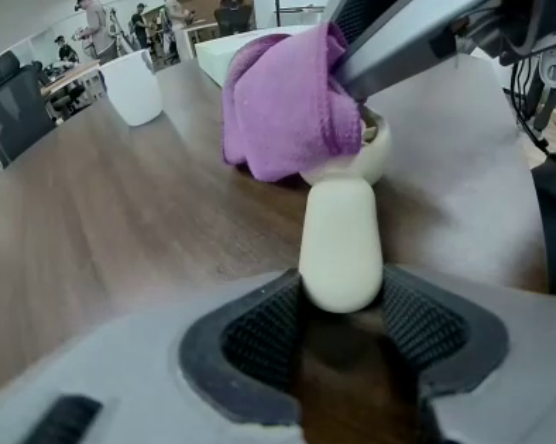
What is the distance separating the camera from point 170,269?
0.464ft

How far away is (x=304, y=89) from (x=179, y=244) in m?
0.128

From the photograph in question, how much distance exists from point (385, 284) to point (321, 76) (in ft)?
0.324

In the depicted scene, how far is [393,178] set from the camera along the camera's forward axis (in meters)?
0.148

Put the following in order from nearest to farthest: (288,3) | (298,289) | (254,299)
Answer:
(254,299) < (298,289) < (288,3)

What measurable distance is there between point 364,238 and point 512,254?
0.110 m

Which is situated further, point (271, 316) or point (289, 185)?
point (289, 185)

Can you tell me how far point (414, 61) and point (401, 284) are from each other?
0.104m

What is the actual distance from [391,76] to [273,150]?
77mm

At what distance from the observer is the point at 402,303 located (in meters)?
0.077

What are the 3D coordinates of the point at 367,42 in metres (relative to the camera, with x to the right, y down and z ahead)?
(0.041, -0.089, 0.075)

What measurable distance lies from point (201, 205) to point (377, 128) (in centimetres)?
14.1

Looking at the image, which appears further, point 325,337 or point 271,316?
point 325,337

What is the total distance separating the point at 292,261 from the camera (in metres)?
0.129

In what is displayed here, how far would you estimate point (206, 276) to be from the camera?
0.440ft

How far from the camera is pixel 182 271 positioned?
0.456ft

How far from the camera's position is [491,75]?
0.832ft

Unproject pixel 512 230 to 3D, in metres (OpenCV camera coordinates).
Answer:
(0.162, 0.019, 0.097)

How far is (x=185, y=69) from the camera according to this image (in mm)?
445

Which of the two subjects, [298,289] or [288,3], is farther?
[288,3]

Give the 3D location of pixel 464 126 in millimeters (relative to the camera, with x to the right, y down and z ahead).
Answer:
(214, -102, 167)

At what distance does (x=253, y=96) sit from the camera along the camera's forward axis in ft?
0.345

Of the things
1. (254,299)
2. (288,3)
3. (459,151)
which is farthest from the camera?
(288,3)
